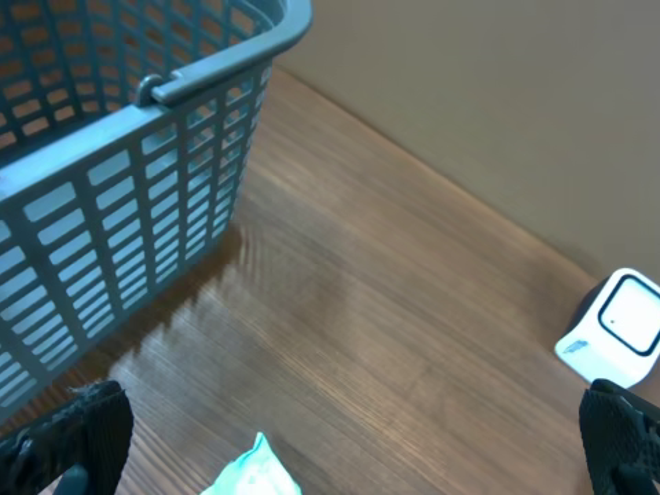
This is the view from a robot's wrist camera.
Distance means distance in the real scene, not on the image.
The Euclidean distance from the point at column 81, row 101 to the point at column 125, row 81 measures 59 mm.
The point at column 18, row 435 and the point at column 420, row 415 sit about 435 mm from each other.
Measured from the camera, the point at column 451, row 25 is 528 mm away.
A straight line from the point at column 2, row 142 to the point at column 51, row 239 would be 322 mm long.
